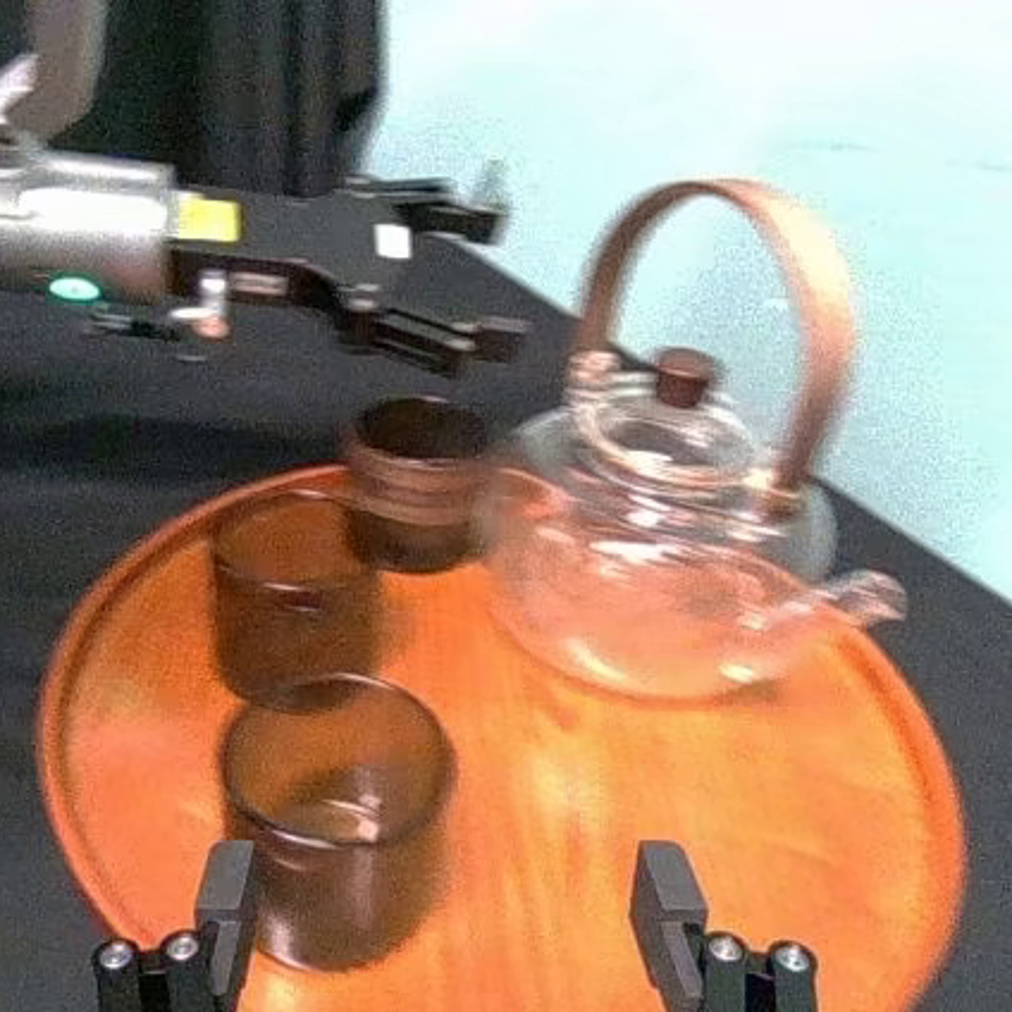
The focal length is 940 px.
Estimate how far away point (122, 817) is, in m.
0.31
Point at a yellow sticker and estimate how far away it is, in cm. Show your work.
Pixel: (208, 220)
Endpoints: (180, 216), (240, 220)
Size in the image = √((240 − 180)² + (220 − 216)²) = 60 px
True size ≈ 2.5 cm
Distance from the camera = focal length × true size ÷ size in the image = 940 × 2.5 ÷ 60 = 39.2 cm
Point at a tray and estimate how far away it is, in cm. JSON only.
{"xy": [803, 788], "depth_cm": 34.1}
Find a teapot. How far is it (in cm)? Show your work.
Pixel: (655, 542)
Endpoints: (627, 209), (714, 693)
Size in the image = √((714 − 627)² + (693 − 209)²) = 492 px
True size ≈ 18.9 cm
Distance from the camera = focal length × true size ÷ size in the image = 940 × 18.9 ÷ 492 = 36.1 cm
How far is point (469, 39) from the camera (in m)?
0.82
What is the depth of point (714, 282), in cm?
61.9
